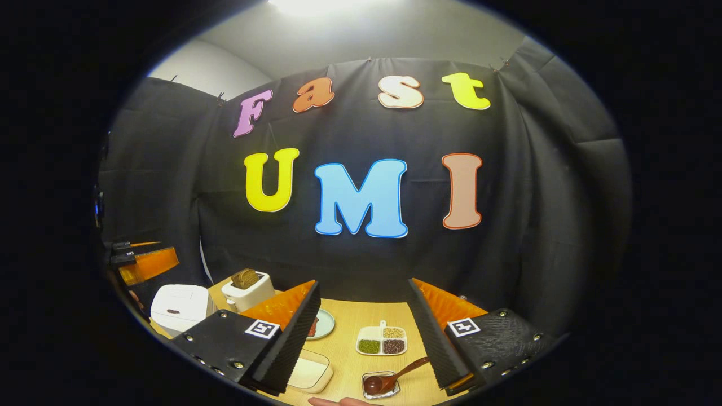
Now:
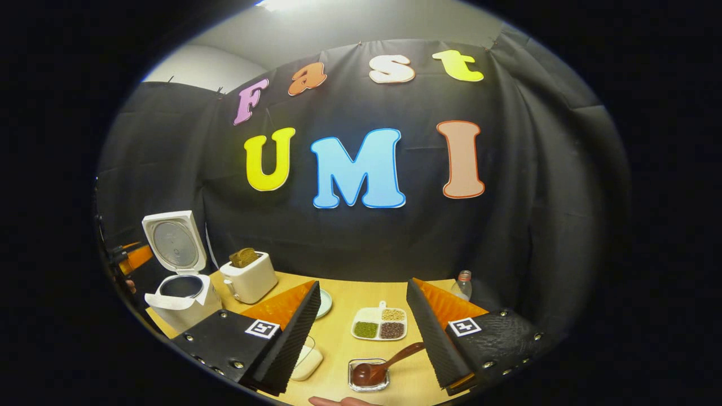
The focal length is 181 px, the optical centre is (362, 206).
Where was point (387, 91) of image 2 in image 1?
[395, 116]
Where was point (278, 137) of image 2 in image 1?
[281, 158]
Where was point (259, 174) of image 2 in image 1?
[260, 194]
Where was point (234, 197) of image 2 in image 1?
[231, 213]
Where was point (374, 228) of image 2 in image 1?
[376, 254]
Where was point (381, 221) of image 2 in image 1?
[383, 249]
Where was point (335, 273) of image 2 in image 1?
[336, 294]
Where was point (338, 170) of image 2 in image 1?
[342, 197]
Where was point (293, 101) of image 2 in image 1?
[298, 118]
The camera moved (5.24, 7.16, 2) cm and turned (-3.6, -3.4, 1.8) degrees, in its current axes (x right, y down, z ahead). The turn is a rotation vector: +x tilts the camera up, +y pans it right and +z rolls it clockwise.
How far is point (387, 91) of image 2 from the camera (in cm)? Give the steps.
Same point in image 1: (395, 116)
Lens distortion: too large to triangulate
Estimated depth ~ 55.0 cm
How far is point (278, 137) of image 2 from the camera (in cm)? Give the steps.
Same point in image 1: (281, 158)
Lens distortion: too large to triangulate
Estimated depth ~ 69.4 cm
